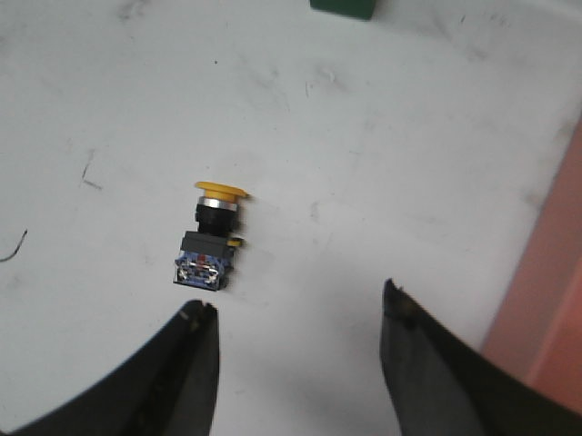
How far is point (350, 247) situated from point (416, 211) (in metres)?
0.056

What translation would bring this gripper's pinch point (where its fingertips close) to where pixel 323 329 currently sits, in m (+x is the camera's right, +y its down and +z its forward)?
(0.023, 0.057, 0.212)

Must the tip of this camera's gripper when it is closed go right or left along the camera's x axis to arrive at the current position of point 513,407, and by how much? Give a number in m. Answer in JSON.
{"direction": "right", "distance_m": 0.030}

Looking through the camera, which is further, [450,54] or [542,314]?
[450,54]

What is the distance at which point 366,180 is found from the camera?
33.9cm

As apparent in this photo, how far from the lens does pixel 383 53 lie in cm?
34.9

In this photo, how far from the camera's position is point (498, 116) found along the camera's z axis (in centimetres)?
33.5

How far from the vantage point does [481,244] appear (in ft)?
1.068

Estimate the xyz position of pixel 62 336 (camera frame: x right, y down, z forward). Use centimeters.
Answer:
(-17.2, 9.8, 34.4)

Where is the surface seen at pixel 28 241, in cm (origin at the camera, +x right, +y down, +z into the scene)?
(-20.5, 2.7, 35.6)

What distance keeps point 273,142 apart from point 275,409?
0.650 feet

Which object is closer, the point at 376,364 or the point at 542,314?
the point at 542,314

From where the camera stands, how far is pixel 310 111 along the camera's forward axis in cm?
35.0

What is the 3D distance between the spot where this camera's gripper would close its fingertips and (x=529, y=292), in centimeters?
21.5

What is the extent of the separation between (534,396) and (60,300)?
1.160 feet

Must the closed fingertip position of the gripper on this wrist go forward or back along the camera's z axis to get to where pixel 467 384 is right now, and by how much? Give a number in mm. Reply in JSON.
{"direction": "back", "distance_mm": 44}

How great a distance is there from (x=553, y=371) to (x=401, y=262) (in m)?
0.123

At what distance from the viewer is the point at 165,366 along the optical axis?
8.1cm

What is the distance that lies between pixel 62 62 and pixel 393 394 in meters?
0.378

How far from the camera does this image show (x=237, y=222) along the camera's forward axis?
0.344 meters

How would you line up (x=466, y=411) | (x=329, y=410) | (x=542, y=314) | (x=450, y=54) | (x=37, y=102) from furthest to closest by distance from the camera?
(x=37, y=102), (x=450, y=54), (x=329, y=410), (x=542, y=314), (x=466, y=411)

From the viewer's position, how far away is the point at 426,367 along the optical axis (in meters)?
0.083

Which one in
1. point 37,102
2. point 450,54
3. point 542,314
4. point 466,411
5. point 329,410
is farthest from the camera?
point 37,102

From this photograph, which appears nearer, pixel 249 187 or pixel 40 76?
pixel 249 187

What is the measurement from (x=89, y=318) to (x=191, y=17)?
25.1 cm

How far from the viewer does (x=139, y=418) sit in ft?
0.217

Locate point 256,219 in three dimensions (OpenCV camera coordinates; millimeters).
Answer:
(-24, 9, 344)
